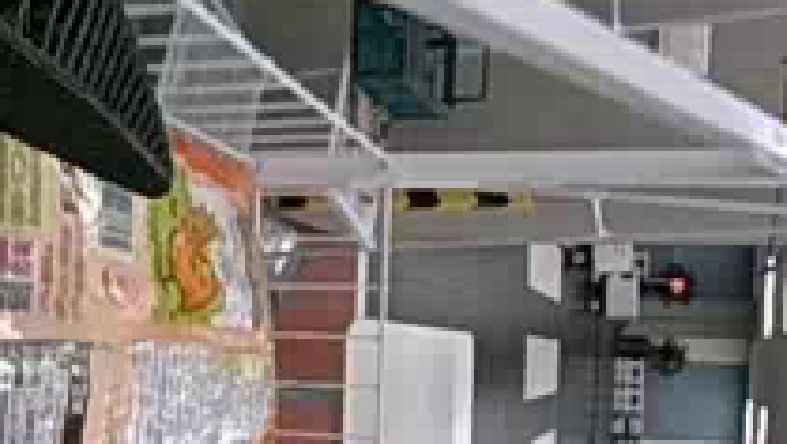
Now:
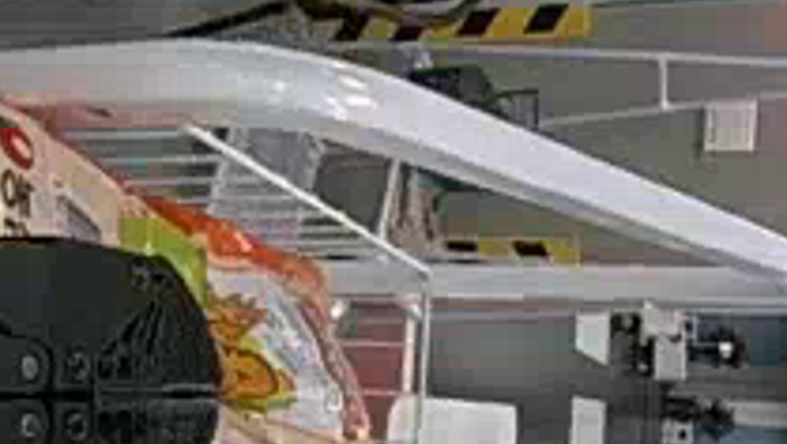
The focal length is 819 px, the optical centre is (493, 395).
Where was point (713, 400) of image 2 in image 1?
[665, 338]
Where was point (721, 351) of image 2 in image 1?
[672, 288]
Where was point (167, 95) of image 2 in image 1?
out of view
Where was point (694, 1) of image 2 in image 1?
out of view
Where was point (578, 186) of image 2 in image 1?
[545, 30]
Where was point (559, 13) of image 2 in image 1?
out of view
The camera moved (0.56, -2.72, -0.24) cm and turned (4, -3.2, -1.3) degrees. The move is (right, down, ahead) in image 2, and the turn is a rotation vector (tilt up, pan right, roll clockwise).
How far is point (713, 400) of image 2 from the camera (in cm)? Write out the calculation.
Same point in image 1: (665, 338)
Lens distortion: small
With the camera's turn undone = (665, 338) rotated by (-4, 3.2, 1.3) degrees = (714, 399)
Shift in x = 714 - 713 = 1 px, too small to triangulate
Depth ≈ 883.8 cm
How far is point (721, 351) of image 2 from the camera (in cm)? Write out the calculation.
Same point in image 1: (672, 288)
Lens distortion: small
With the camera's turn undone = (672, 288) rotated by (-4, 3.2, 1.3) degrees = (721, 349)
Shift in y = 349 - 351 = -2 px, too small to triangulate
Depth ≈ 881.3 cm
